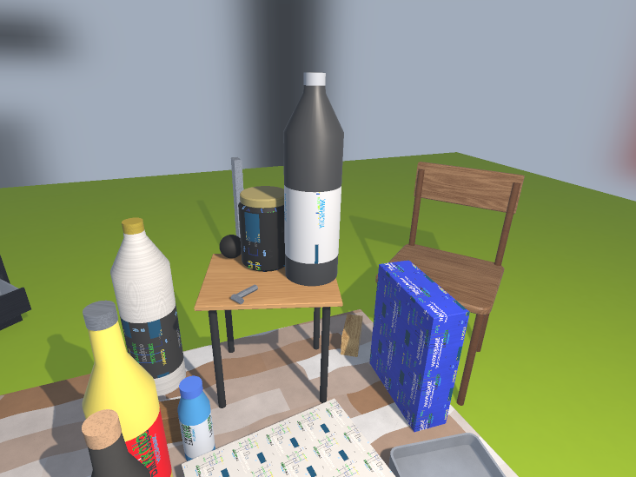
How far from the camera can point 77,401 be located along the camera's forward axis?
2.191ft

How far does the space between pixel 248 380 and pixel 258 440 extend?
16.0 centimetres

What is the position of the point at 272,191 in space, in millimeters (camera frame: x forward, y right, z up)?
(655, -76, 77)

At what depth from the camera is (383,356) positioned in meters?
0.708

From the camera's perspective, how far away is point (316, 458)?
0.546 meters

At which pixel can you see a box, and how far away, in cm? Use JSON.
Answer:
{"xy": [416, 342], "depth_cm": 59.0}

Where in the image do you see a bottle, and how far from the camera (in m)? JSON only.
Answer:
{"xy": [312, 186], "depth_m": 0.561}

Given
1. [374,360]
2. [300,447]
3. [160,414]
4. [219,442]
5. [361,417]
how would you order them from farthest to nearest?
[374,360], [361,417], [219,442], [300,447], [160,414]

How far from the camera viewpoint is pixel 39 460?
1.862 feet

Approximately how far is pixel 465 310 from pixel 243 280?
1.118 ft

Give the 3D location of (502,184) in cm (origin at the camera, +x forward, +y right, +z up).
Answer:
(158.2, 73.7, 21.3)

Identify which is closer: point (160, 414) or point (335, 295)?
point (160, 414)

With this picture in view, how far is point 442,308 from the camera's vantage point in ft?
1.843

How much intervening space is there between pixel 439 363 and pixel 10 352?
6.634ft

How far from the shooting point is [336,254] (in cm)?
63.3

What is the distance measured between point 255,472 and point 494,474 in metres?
0.336

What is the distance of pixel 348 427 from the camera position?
1.954 feet

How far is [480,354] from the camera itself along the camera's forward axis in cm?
185.6

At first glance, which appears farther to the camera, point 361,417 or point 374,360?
point 374,360

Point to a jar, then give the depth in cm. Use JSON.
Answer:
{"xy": [262, 228], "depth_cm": 62.8}
